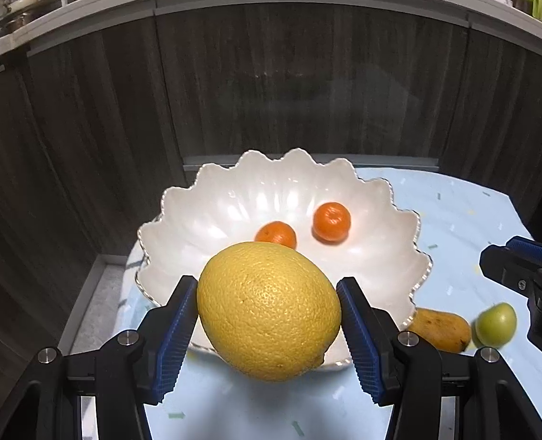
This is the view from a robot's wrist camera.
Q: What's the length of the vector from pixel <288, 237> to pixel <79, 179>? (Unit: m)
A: 0.629 m
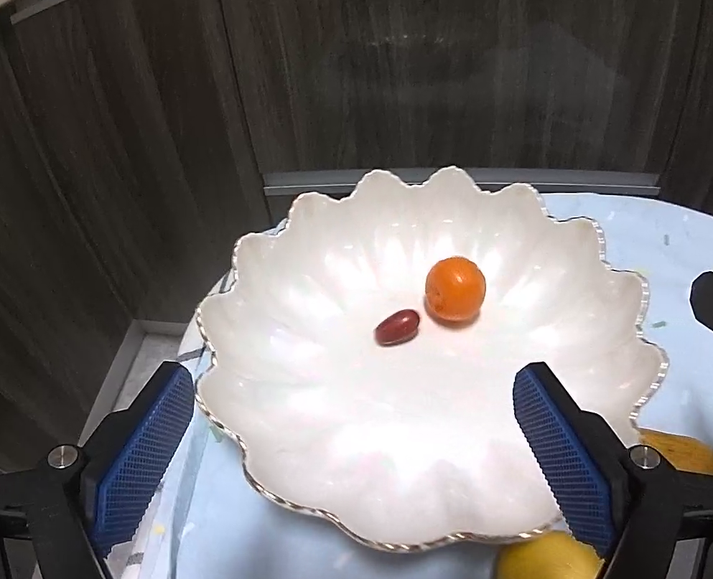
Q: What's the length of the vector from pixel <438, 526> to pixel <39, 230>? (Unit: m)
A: 0.714 m
